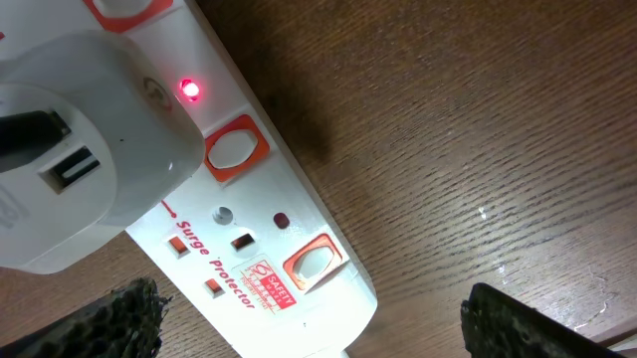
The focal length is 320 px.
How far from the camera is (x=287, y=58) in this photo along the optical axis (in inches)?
4.89

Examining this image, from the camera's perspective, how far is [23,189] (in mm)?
76

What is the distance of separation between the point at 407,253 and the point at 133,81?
134mm

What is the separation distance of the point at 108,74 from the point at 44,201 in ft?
0.115

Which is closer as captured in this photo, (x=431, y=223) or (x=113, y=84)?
(x=113, y=84)

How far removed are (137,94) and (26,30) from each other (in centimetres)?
5.2

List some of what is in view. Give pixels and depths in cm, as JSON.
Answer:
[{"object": "strip", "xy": [269, 248], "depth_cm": 12.3}, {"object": "red light lit", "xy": [187, 89], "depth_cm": 10.3}]

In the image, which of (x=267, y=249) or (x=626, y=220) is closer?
(x=267, y=249)

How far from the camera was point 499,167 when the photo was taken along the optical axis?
0.471 feet

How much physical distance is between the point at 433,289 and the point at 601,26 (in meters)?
0.134

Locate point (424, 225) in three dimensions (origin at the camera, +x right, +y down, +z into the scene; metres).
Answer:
(0.051, 0.022, 0.152)

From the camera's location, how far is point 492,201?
0.490ft

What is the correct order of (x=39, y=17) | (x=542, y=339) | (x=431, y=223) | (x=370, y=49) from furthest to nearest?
(x=431, y=223)
(x=370, y=49)
(x=39, y=17)
(x=542, y=339)

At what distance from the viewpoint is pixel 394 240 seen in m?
0.154

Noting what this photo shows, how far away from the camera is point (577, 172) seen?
14.6 centimetres

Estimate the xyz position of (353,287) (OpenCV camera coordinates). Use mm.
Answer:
(16, 46, 135)

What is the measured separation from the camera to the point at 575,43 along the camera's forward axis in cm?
12.7

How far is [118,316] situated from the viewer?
7.6 centimetres
